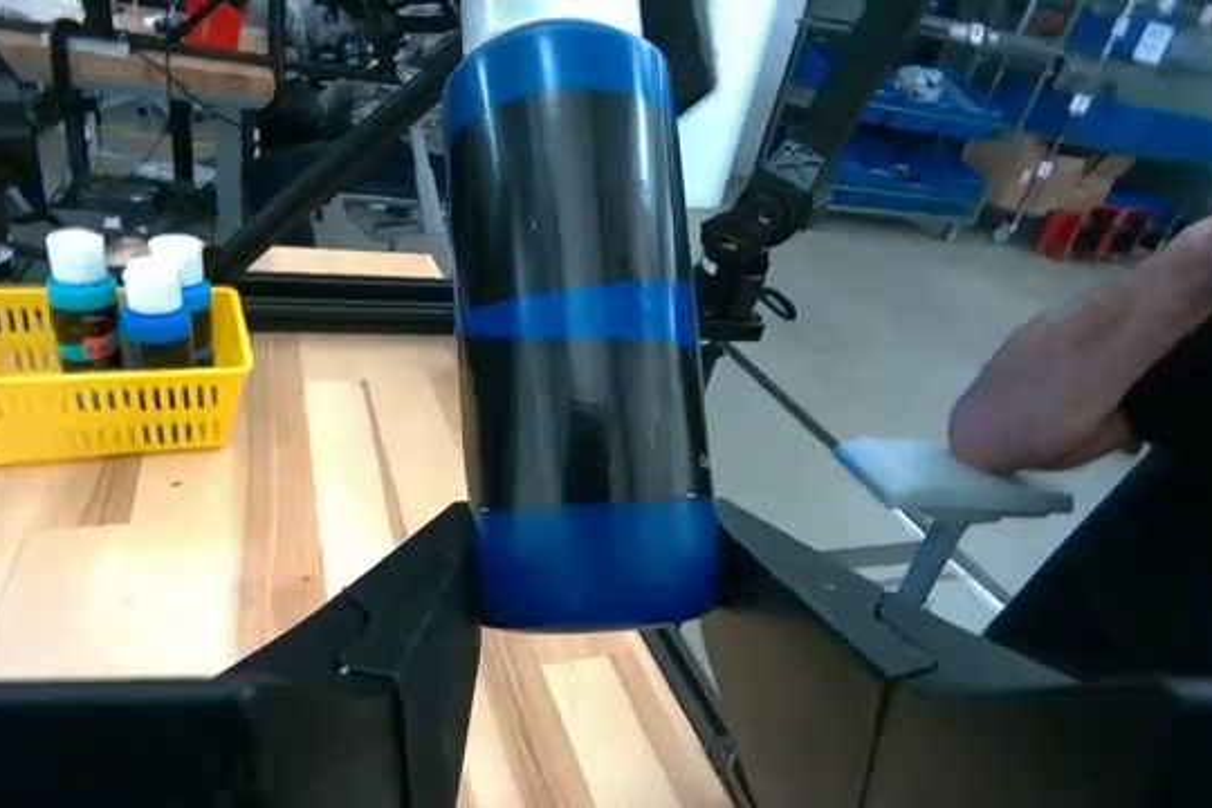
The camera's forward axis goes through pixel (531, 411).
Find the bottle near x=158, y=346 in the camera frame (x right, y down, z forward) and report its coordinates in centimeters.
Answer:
-19.6, -3.4, 38.1
